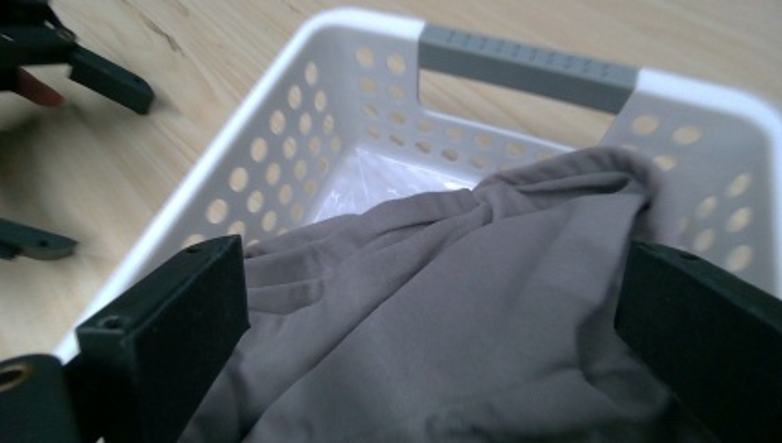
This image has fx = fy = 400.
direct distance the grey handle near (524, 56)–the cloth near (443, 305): 96 millimetres
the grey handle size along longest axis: 77 millimetres
